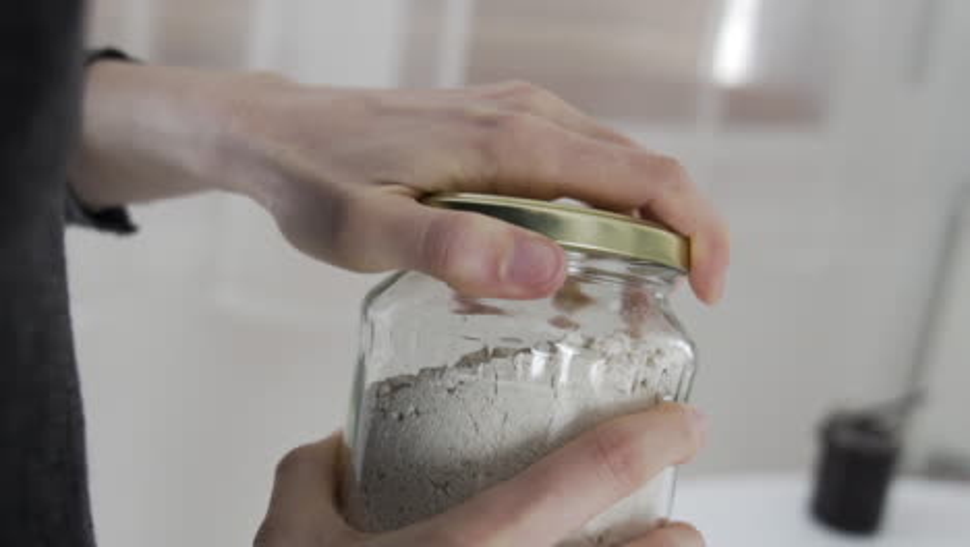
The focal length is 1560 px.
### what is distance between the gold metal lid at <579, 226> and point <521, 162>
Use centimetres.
About 4.2 centimetres.

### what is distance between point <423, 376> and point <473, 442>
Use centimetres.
About 2.5 centimetres.

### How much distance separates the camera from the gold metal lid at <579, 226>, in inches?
15.8 inches from the camera.

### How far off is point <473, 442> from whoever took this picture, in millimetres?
399 millimetres.

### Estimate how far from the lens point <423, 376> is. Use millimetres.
Somewhere near 413 millimetres.

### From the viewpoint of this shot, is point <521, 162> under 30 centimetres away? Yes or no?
No

